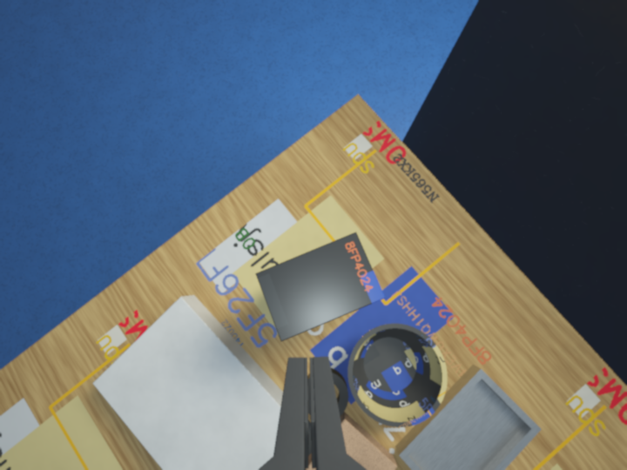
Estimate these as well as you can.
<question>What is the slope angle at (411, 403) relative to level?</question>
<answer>65°.</answer>
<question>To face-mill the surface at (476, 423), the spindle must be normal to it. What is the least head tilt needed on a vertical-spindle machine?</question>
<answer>0°.</answer>
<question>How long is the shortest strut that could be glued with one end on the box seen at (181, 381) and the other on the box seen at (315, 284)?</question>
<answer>7.2 cm.</answer>
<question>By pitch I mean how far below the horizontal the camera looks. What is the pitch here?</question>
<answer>81°.</answer>
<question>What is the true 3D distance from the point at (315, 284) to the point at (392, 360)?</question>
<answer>18.5 cm.</answer>
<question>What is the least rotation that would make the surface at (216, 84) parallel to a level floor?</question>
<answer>0°.</answer>
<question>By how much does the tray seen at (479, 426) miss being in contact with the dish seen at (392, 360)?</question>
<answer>2.1 cm.</answer>
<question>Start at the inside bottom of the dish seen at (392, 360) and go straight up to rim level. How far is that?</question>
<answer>3.7 cm.</answer>
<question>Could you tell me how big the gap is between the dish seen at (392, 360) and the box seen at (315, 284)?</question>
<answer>3.6 cm.</answer>
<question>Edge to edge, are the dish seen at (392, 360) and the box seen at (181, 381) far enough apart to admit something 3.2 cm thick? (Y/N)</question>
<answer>Y.</answer>
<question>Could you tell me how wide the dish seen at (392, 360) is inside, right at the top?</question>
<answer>9.2 cm.</answer>
